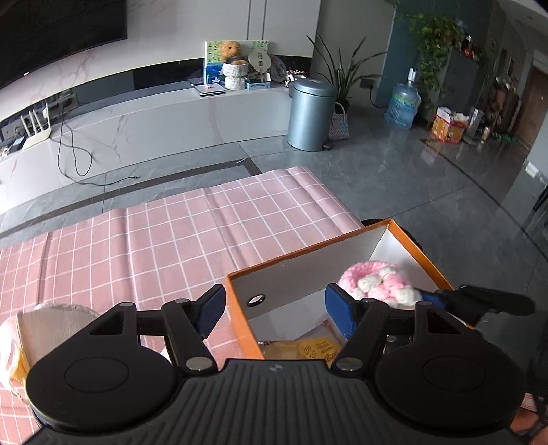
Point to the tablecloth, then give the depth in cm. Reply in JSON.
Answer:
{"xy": [171, 240], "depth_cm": 38.3}

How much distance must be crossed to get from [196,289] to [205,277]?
0.075ft

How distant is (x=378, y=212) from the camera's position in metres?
1.122

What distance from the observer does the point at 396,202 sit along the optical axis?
1.189m

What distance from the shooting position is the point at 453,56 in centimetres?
152.0

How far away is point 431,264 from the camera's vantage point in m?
0.247

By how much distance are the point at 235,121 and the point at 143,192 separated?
638mm

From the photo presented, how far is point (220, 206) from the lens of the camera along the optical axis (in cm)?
44.7

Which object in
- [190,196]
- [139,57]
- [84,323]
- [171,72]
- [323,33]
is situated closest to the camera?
[84,323]

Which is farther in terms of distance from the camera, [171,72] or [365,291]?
[171,72]

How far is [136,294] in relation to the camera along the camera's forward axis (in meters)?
0.310

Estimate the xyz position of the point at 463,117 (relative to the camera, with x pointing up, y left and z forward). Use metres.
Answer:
(1.133, -1.922, 1.899)

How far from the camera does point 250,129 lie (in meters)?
1.422

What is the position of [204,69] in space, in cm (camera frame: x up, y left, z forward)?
(93.3, 41.6, 124.8)

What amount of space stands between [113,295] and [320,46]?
183.4 cm

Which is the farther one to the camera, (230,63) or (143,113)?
(230,63)

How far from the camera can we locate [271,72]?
4.466ft

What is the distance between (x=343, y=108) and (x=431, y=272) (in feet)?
4.918
